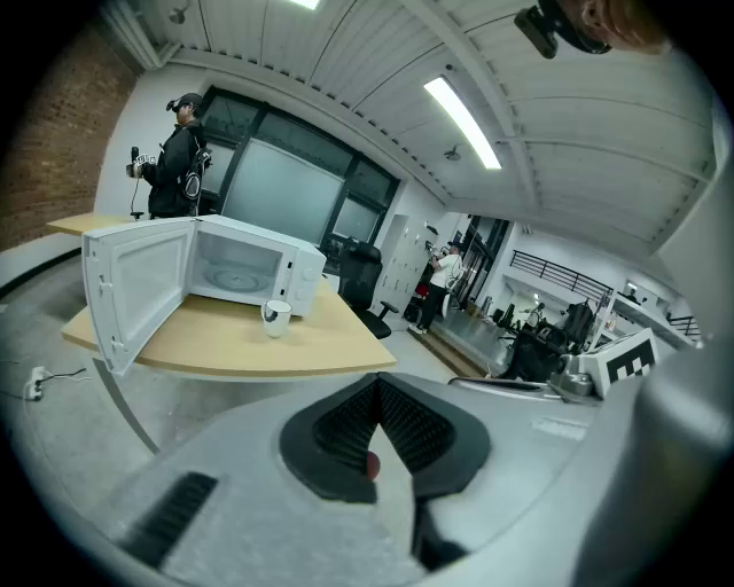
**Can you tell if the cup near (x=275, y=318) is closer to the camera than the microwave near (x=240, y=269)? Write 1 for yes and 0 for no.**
1

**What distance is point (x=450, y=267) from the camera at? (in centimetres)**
265.9 centimetres

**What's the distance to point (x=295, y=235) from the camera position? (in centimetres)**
262.7 centimetres

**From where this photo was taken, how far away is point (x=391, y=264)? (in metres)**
2.834 metres

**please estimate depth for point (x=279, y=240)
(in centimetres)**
54.3 centimetres

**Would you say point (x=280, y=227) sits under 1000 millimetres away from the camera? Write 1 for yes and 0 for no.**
0

